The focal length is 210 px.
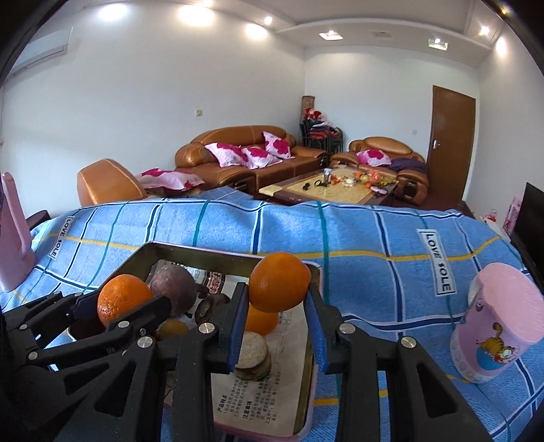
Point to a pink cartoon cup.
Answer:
(496, 322)

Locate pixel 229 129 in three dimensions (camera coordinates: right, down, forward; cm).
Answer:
(-57.5, -134.1, 239.3)

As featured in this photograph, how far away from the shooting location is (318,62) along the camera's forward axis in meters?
3.123

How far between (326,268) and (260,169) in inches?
83.02

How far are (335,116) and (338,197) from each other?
3068mm

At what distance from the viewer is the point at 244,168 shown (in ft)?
6.379

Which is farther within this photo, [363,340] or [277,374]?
[277,374]

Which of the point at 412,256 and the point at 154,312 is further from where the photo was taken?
the point at 412,256

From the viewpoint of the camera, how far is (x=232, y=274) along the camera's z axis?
21.7 cm

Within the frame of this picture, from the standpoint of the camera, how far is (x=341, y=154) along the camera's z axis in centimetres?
302.3

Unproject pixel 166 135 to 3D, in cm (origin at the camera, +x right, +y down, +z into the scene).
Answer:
(-123.0, -113.0, 197.1)

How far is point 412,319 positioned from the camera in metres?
0.161

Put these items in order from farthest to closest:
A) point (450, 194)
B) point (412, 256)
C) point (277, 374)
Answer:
point (450, 194), point (412, 256), point (277, 374)

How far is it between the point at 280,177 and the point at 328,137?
1645mm

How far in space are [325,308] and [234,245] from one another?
0.159 meters

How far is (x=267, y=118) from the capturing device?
3084 millimetres

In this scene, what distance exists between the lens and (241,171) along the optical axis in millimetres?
1895

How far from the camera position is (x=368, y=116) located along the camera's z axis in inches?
123.17
